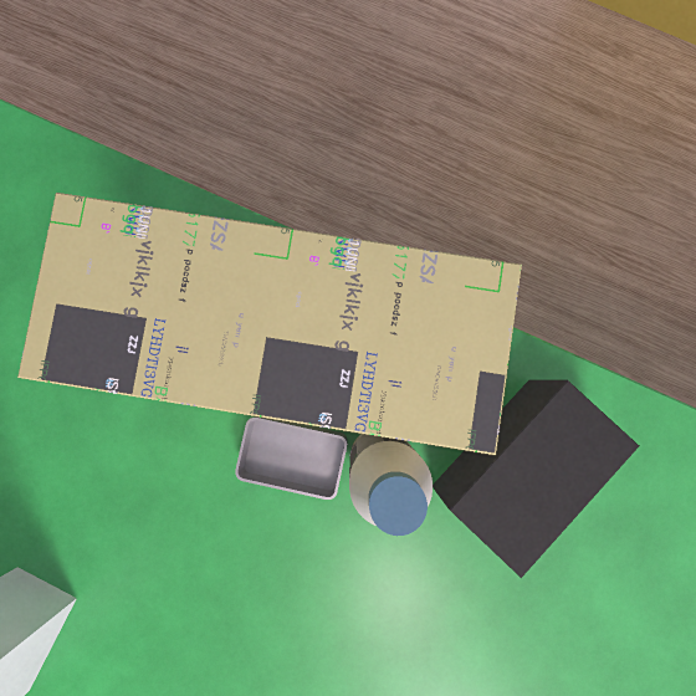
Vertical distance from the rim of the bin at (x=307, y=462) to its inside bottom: 2.2 cm
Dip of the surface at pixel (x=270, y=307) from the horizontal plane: 0 degrees
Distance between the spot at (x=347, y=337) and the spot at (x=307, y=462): 19.1 cm
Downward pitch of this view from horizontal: 86 degrees
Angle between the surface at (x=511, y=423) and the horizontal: 90 degrees
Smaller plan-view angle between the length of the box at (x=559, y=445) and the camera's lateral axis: 47 degrees
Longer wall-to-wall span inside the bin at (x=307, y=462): 7.7 cm
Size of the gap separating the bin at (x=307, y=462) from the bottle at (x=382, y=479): 0.4 cm
